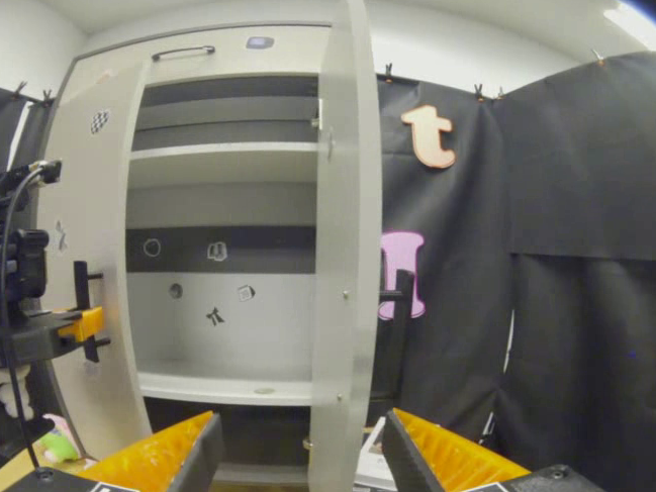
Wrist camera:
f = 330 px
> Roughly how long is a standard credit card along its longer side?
A standard credit card is about 8.6 centimetres long.
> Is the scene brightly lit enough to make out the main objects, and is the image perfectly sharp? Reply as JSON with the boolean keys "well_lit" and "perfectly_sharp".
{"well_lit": true, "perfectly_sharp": false}
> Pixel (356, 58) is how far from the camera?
21.0 centimetres
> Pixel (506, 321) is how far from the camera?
106.4 centimetres
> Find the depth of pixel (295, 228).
78.4 centimetres
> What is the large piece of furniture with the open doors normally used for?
It is normally used for storing things on shelves behind doors.
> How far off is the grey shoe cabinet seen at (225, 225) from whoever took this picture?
77.0 centimetres
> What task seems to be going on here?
A robot or hand-held gripper seems to be opening or closing the doors of a cabinet.
